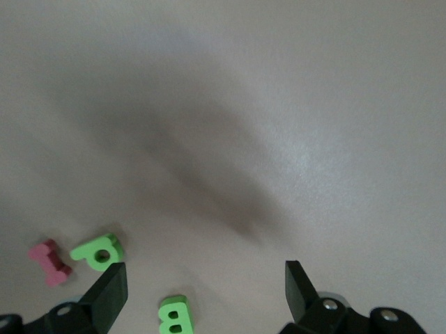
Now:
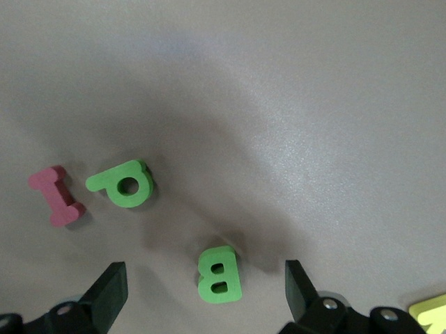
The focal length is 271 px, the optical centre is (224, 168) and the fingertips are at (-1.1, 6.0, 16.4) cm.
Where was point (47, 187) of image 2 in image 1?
[41, 258]
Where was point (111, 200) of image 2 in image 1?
[90, 265]
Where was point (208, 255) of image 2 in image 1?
[165, 304]
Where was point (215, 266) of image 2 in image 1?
[171, 313]
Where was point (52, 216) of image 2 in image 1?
[46, 278]
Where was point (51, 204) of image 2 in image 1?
[45, 270]
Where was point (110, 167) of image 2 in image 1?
[89, 240]
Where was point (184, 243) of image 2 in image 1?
[148, 293]
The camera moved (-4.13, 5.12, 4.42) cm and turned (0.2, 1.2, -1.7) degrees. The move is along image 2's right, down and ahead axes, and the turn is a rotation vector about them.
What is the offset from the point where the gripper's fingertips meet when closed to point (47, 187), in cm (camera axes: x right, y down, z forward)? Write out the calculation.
Match in image 1: (41, 258)
Lens distortion: small
Corrected for the turn = (41, 258) rotated by (-0.2, -1.2, 1.7) degrees = (30, 255)
Shift in y = 255 - 187 = 68 px
Pixels from centre = 255 - 168 = 87 px
Depth = (focal length × move down - pixels from centre × move ahead) / shift = (271 × 5.12 - 87 × 4.42) / 68 = (1387.52 - 384.54) / 68 = 1002.98 / 68 = 14.7 cm
Right of the camera = (x - centre x) × depth / focal length = (47 - 224) × 14.7 / 271 = -9.6 cm
Down from the camera = (y - centre y) × depth / focal length = (187 - 168) × 14.7 / 271 = 1.0 cm
From the fingertips = (right, down, depth) - fingertips = (-9.6, 1.0, 14.7) - (-1.1, 6.0, 16.4) = (-8.5, -5.0, -1.7) cm
If I closed now, would that point be between the fingertips? no
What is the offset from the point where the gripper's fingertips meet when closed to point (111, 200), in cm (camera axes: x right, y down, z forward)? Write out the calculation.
Match in image 1: (90, 265)
Lens distortion: small
Corrected for the turn = (90, 265) rotated by (-0.2, -1.2, 1.7) degrees = (80, 263)
Shift in y = 263 - 200 = 63 px
Pixels from centre = 263 - 168 = 95 px
Depth = (focal length × move down - pixels from centre × move ahead) / shift = (271 × 5.12 - 95 × 4.42) / 63 = (1387.52 - 419.9) / 63 = 967.62 / 63 = 15.4 cm
Right of the camera = (x - centre x) × depth / focal length = (111 - 224) × 15.4 / 271 = -6.4 cm
Down from the camera = (y - centre y) × depth / focal length = (200 - 168) × 15.4 / 271 = 1.8 cm
From the fingertips = (right, down, depth) - fingertips = (-6.4, 1.8, 15.4) - (-1.1, 6.0, 16.4) = (-5.3, -4.2, -1.0) cm
If I closed now, would that point be between the fingertips? no
